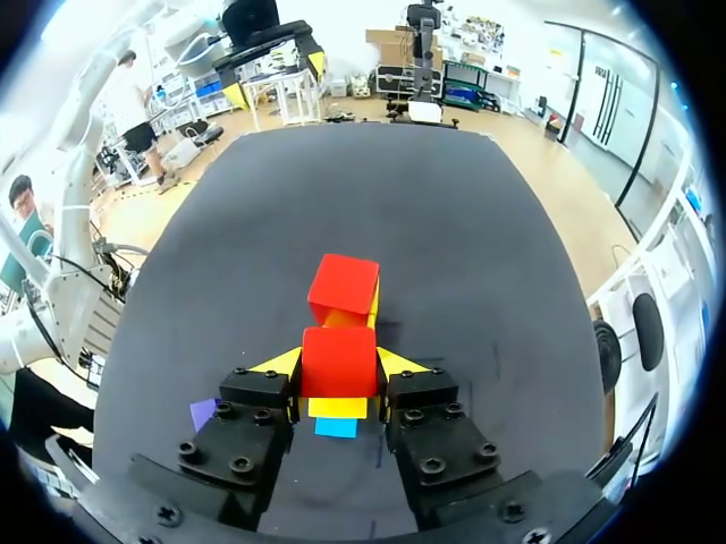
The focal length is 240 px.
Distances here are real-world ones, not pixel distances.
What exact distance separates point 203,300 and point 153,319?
0.294 feet

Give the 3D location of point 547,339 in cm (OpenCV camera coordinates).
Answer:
(22.3, 8.4, 18.9)

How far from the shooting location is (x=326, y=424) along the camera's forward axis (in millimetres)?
147

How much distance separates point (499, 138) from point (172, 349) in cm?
323.6

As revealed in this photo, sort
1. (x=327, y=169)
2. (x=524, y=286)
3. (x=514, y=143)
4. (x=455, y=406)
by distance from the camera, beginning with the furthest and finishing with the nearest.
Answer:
(x=514, y=143)
(x=327, y=169)
(x=524, y=286)
(x=455, y=406)

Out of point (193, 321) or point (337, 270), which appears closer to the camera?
point (337, 270)

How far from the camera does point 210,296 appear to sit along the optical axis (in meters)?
0.253

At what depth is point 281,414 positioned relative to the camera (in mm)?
67

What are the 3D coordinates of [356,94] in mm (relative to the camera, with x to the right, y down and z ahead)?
(137, -2584, 2983)

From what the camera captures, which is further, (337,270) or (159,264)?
(159,264)

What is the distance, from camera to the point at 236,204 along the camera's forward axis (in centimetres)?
35.1

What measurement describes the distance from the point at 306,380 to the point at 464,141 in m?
0.568

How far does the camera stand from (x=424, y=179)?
359 millimetres

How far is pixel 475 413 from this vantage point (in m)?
0.162

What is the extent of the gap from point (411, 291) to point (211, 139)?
88.46 inches

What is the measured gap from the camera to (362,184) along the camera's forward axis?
1.170 feet

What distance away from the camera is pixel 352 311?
0.107 metres

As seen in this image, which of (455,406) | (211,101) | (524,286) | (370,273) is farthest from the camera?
(211,101)

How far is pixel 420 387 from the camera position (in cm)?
7.3

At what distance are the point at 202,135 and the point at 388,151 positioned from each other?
2034 mm

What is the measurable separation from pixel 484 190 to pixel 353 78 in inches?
145.47

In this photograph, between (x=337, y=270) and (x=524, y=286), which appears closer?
(x=337, y=270)

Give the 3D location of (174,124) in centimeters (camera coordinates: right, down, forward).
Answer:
(-337.6, -273.5, 313.9)
